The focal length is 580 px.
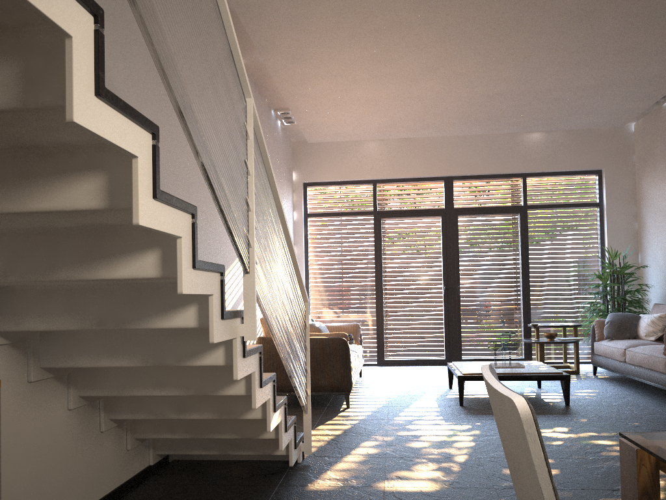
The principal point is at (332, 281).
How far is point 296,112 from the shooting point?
23.9 ft

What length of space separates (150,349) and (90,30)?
1445mm

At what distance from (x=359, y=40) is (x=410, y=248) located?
4210 millimetres

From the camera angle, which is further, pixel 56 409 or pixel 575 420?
pixel 575 420

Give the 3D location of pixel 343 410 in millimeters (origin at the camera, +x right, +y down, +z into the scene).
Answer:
(95, 1218, 5455)

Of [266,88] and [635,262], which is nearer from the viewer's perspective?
[266,88]

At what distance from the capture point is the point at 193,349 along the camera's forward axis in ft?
7.78

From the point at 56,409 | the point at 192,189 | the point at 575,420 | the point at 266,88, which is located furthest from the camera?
the point at 266,88

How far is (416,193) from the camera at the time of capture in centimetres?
903

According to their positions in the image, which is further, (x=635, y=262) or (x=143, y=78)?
(x=635, y=262)

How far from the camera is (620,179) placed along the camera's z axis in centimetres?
855

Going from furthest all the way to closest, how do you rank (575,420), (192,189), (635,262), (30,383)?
(635,262) > (575,420) > (192,189) > (30,383)

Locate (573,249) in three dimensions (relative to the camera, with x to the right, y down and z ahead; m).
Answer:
(3.66, -0.49, 8.76)

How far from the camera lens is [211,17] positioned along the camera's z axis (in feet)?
6.19

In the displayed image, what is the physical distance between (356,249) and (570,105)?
3.63m

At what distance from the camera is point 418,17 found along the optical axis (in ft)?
16.0

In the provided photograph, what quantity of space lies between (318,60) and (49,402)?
4319 mm

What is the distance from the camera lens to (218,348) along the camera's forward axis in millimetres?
2361

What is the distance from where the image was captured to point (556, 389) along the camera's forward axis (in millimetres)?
6372

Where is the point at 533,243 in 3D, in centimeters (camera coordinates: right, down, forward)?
(307, -59, 882)

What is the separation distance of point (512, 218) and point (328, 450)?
19.7 ft

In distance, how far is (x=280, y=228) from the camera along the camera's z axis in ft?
9.78

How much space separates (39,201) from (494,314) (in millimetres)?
8059
